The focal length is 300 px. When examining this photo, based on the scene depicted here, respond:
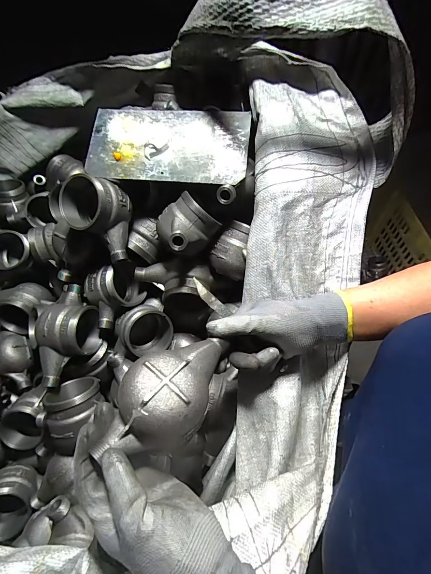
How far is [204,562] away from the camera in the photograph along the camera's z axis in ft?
0.692

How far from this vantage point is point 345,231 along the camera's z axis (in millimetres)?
411

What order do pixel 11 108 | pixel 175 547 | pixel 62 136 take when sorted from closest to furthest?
1. pixel 175 547
2. pixel 11 108
3. pixel 62 136

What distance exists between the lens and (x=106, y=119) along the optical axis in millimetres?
472

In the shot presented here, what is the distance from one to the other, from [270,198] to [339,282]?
0.481 feet

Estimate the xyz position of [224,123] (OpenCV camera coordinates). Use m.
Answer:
(0.014, -0.247, 0.453)

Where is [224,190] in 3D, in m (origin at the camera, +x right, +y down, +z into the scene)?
(0.013, -0.138, 0.430)

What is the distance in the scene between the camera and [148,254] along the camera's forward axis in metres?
0.513

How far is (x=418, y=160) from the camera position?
1438mm

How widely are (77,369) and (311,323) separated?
1.279 ft

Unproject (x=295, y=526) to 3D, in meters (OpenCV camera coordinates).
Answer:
(0.079, 0.235, 0.297)

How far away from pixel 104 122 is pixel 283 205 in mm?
312

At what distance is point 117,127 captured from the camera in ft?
1.531

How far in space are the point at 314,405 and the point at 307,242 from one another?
215 millimetres

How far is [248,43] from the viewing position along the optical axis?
0.350 metres

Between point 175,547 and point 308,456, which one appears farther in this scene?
point 308,456

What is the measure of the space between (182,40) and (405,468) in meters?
0.528

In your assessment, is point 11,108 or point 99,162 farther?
point 11,108

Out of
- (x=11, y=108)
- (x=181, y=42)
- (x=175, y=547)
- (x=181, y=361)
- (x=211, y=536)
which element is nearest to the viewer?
(x=175, y=547)

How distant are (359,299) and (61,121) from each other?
2.386ft

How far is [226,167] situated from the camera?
44.0cm

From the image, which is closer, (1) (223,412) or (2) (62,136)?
(1) (223,412)

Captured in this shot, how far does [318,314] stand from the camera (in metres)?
0.332
